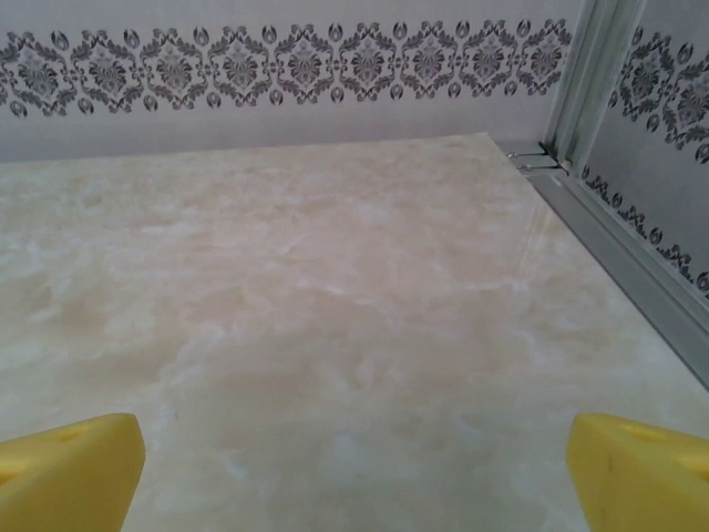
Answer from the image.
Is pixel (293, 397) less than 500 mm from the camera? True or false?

true

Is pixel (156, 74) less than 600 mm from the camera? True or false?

true

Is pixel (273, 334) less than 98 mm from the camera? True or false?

false

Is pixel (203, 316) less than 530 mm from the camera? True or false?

true

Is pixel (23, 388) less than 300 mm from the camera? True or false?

true

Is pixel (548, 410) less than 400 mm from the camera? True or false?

true

